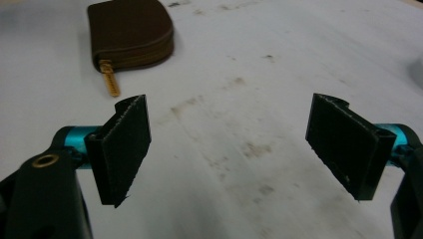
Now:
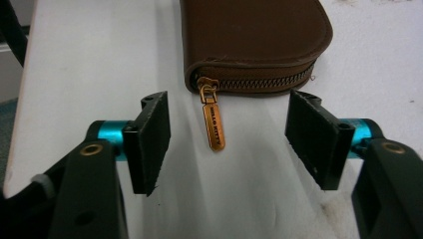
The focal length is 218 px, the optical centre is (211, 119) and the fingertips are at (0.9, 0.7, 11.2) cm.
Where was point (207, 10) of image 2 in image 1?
[102, 27]
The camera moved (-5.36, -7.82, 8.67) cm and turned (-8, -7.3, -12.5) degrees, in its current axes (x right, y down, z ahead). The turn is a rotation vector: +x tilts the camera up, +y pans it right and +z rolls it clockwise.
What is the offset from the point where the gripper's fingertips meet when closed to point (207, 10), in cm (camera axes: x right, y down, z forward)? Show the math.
Match in image 1: (102, 27)
Lens distortion: small
Without the rotation = (102, 27) rotated by (8, 7.3, 12.5) degrees = (154, -25)
Parallax in x = 154 - 207 = -53 px
Pixels from centre = 154 - 211 = -57 px
Depth = (focal length * move right - pixels from centre * move ahead) / parallax = (218 * (-5.36) - (-57) * 8.67) / (-53) = (-1168.48 - (-494.19)) / (-53) = -674.29 / (-53) = 12.7 cm
Right of the camera = (x - centre x) * depth / focal length = (207 - 211) * 12.7 / 218 = -0.2 cm
Down from the camera = (y - centre y) * depth / focal length = (10 - 119) * 12.7 / 218 = -6.3 cm
Offset = (right, down, depth) - fingertips = (-0.2, -6.3, 12.7) - (0.9, 0.7, 11.2) = (-1.1, -7.0, 1.5) cm
Between the fingers? no
